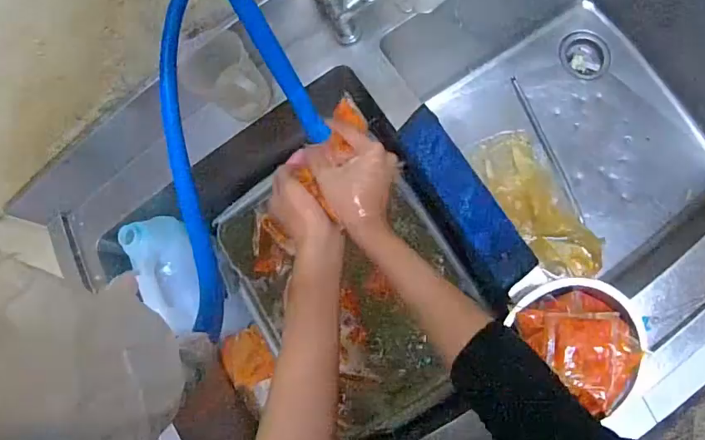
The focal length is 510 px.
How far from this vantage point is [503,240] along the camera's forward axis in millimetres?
610

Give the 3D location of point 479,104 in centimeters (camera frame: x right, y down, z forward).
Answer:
(25.1, -22.6, 97.2)

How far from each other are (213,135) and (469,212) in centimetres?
36.9

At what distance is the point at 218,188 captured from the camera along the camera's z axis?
843 millimetres

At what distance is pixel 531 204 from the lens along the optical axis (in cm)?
88.2

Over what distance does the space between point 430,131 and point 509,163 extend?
0.32 m

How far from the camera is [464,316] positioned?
43.6 cm

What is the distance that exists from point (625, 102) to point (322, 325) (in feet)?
2.62

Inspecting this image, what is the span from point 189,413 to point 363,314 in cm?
31.3

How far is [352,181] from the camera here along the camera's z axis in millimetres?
508

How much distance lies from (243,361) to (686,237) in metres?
0.88

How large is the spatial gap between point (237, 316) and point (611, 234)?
696 millimetres

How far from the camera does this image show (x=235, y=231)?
86.0 cm

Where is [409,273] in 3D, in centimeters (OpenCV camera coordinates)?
(5.2, 4.9, 46.7)

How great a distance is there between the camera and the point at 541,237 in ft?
2.89

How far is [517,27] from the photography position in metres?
1.00

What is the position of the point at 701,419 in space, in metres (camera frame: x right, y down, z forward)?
(1.005, 0.593, 1.147)

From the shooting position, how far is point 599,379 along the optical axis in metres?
0.48
